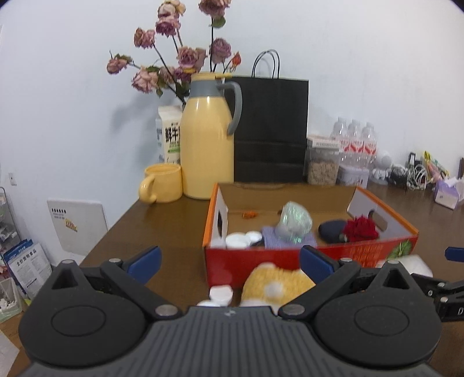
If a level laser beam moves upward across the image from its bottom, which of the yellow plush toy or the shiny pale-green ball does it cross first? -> the yellow plush toy
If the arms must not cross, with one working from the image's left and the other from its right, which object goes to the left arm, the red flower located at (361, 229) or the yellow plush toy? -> the yellow plush toy
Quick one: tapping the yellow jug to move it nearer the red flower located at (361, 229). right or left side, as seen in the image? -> left
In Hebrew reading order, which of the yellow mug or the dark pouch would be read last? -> the yellow mug
